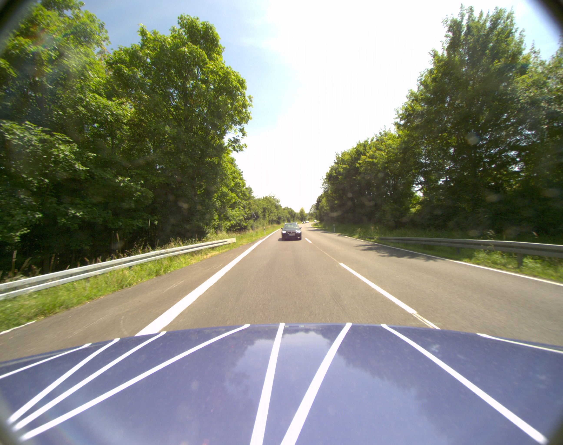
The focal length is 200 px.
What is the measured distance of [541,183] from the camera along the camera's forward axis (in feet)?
33.1

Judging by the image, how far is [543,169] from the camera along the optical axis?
8384 mm

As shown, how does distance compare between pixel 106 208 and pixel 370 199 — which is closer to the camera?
pixel 106 208

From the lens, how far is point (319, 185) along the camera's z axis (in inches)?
2022

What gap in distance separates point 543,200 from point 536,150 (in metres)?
2.29

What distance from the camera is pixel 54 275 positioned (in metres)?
10.4

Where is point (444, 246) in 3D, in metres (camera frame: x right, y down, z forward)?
(6.70, 0.92, 8.19)

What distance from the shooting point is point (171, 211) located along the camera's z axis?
13589 mm

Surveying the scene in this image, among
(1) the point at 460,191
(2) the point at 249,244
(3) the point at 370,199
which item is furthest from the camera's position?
(3) the point at 370,199

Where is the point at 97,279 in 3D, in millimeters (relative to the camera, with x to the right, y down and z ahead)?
(-5012, 1479, 5344)

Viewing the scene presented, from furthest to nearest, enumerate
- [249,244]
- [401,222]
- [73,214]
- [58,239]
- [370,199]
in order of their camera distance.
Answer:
[370,199] > [401,222] > [249,244] > [58,239] > [73,214]

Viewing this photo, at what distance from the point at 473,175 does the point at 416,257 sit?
7.16 m

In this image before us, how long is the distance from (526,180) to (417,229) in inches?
274

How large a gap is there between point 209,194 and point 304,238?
34.8 ft

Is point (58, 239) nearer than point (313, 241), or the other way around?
point (58, 239)

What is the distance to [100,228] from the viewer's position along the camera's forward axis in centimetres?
1131

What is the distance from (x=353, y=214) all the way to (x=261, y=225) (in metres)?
19.9

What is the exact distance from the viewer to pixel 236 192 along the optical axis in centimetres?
2714

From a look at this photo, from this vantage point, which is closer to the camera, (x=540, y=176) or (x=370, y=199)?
(x=540, y=176)

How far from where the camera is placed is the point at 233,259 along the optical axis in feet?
32.2

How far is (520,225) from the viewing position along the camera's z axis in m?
9.97

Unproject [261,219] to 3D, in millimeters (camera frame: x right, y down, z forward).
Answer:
(-4954, -1226, 47314)

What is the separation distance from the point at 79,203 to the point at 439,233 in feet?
69.3
